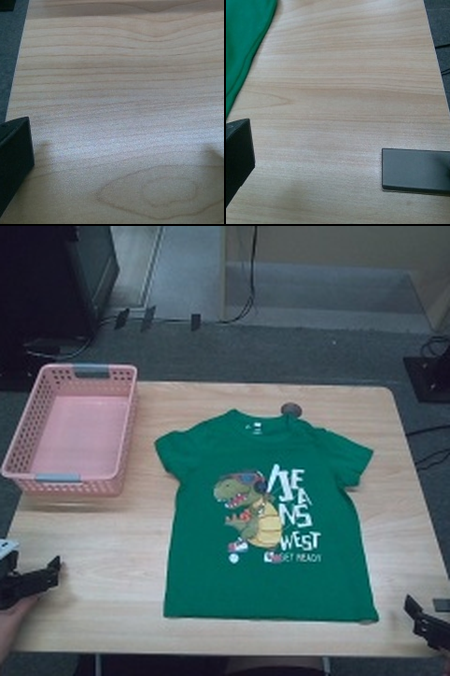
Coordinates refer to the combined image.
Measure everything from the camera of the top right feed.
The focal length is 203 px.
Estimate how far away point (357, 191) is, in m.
0.102
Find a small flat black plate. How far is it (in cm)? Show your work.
Pixel: (419, 170)
Endpoints: (427, 193), (429, 150)
Span in the image = √((429 − 427)² + (193 − 150)²) = 43 px
Physical span ≈ 2.1 cm
Depth = focal length × physical span ÷ span in the image = 203 × 2.1 ÷ 43 = 9.9 cm
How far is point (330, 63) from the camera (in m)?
0.158
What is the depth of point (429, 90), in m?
0.129
